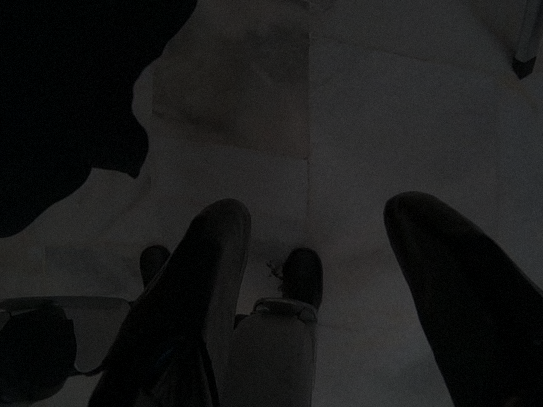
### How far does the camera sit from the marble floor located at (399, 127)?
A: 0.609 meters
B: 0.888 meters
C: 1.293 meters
A

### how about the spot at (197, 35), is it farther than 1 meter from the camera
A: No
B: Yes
A

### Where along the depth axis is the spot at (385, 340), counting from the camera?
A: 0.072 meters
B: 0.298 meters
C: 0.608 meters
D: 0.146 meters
C

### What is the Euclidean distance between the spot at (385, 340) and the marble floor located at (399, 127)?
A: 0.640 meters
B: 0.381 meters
B

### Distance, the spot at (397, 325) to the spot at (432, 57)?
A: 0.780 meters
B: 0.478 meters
B

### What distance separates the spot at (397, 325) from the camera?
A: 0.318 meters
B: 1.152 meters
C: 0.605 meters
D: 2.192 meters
C

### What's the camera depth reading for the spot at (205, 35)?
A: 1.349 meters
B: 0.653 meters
B

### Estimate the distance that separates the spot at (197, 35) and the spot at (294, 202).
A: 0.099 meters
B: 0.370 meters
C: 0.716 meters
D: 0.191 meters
B

